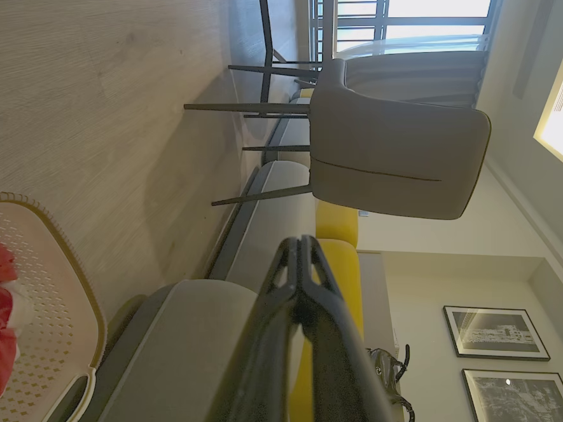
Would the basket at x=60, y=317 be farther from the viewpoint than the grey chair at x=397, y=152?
no
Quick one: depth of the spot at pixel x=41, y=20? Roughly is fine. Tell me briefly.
0.5 meters from the camera.
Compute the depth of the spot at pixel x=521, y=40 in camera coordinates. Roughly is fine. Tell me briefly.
Somewhere near 2.9 meters.
